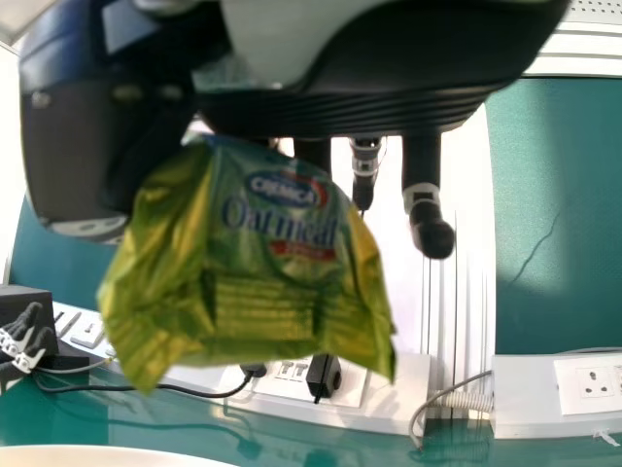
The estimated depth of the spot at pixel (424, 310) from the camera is 0.57 m.
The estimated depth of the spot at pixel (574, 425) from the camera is 0.36 m.
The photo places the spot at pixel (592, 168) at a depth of 0.52 m.
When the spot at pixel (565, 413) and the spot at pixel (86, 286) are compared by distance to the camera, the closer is the spot at pixel (565, 413).
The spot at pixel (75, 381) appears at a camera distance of 0.50 m.
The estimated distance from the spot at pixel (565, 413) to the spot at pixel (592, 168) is 0.39 m.
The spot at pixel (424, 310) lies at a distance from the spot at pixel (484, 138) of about 0.31 m.
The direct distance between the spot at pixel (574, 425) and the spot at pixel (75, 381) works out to 0.75 m.
